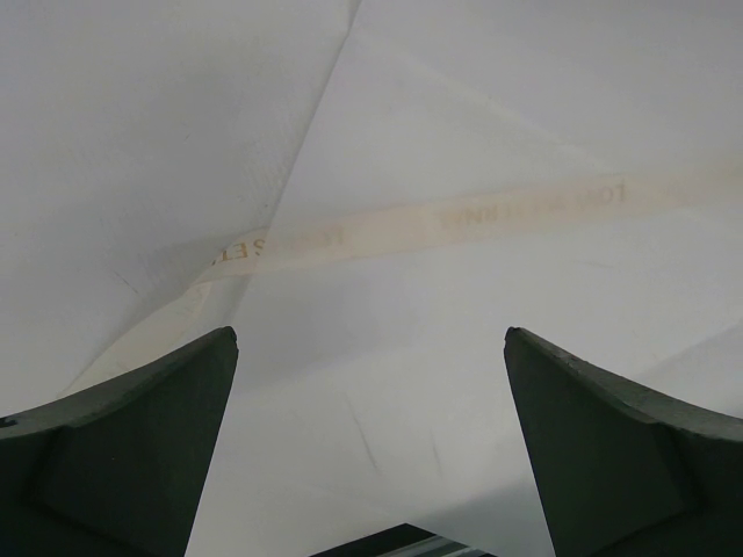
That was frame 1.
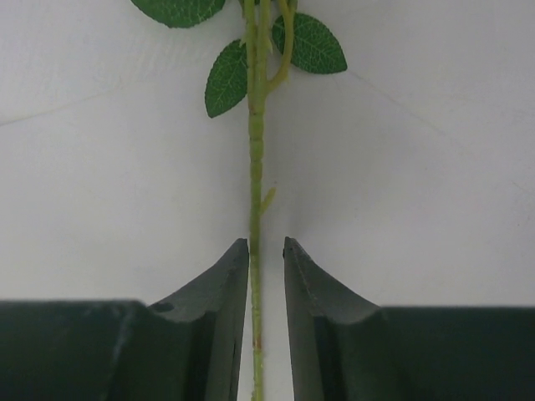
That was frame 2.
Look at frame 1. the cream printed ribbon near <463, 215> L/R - right
